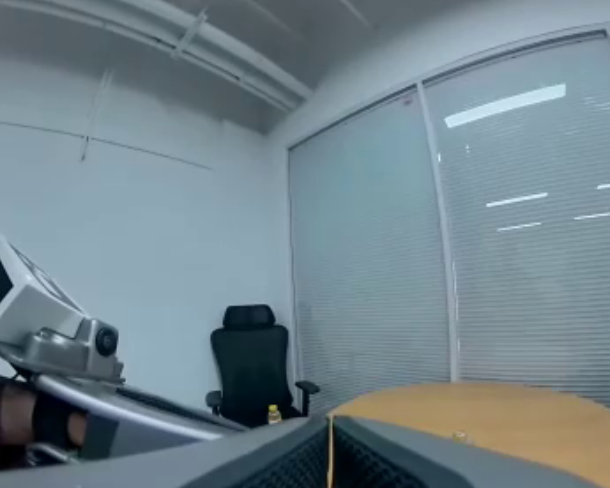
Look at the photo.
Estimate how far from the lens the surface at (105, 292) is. 126.9 cm
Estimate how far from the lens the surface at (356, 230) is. 155.8 cm
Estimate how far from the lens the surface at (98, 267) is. 127.0 cm
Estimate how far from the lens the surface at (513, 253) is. 98.0 cm
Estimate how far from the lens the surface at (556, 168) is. 87.8 cm
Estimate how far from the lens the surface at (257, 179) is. 207.2 cm
